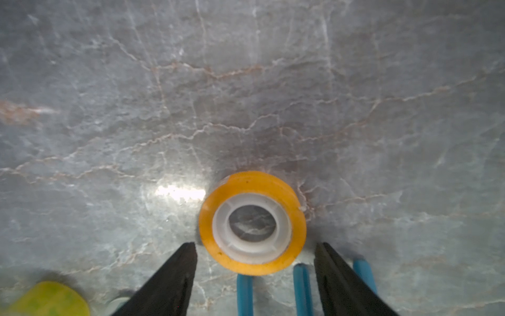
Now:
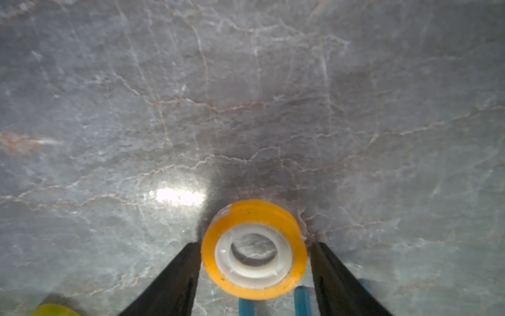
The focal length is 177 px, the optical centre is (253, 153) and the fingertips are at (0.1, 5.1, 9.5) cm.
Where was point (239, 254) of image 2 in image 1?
[237, 229]
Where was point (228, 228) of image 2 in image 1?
[226, 199]
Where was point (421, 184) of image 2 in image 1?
[424, 154]
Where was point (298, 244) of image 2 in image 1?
[297, 216]
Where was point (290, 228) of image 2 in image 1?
[289, 199]
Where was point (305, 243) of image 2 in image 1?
[305, 217]
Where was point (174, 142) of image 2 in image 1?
[171, 110]
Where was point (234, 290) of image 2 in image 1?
[231, 265]
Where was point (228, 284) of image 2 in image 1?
[226, 258]
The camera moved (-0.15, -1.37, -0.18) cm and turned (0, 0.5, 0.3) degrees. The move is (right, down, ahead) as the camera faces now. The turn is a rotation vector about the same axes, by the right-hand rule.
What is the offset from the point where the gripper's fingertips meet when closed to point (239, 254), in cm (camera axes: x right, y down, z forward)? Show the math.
Same point in image 1: (237, 229)
Lens distortion: small
Corrected for the turn = (237, 229) rotated by (0, -0.5, -0.3) degrees = (236, 229)
Parallax in y = 229 - 254 = -25 px
Pixels from centre = 229 - 153 = 76 px
Depth = (focal length · move down - pixels from centre · move ahead) / parallax = (177 · (-1.37) - 76 · (-0.18)) / (-25) = (-242.49 - (-13.68)) / (-25) = -228.81 / (-25) = 9.2 cm
Right of the camera ≈ -0.7 cm
Down from the camera ≈ 4.8 cm
From the fingertips = (right, down, depth) - fingertips = (-0.7, 4.8, 9.2) - (0.1, 5.1, 9.5) = (-0.8, -0.3, -0.3) cm
Between the fingers? yes
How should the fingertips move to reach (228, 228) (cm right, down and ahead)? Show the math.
Same point in image 1: (226, 199)
Lens distortion: small, but non-square pixels can throw off triangulation
Depth ≈ 8.6 cm
Right of the camera ≈ -1.2 cm
Down from the camera ≈ 3.4 cm
From the fingertips = (right, down, depth) - fingertips = (-1.2, 3.4, 8.6) - (0.1, 5.1, 9.5) = (-1.3, -1.7, -0.9) cm
Between the fingers? no
